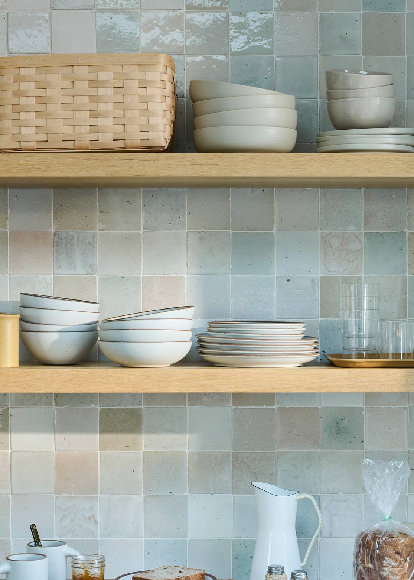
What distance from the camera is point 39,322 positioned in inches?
70.1

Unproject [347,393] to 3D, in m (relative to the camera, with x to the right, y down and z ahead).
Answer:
(0.36, 0.27, 2.02)

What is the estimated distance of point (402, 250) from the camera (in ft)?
6.65

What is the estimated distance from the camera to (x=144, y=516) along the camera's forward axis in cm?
199

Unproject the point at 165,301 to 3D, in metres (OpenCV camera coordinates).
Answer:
(-0.11, 0.03, 2.03)

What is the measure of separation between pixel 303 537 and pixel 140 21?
54.0 inches

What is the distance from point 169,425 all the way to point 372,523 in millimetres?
581

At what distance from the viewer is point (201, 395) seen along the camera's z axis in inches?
79.0

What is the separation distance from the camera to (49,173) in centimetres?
176

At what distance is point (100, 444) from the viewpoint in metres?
2.00

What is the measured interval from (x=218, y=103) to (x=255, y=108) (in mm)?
84

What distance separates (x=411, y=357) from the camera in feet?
6.00

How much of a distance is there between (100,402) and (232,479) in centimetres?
39

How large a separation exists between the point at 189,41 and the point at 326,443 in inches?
42.3

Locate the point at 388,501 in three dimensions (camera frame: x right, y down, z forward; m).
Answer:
(0.43, 0.50, 1.81)

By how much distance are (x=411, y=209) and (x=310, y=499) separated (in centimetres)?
78

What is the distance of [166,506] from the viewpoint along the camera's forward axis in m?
1.99

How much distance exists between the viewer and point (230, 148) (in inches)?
70.6
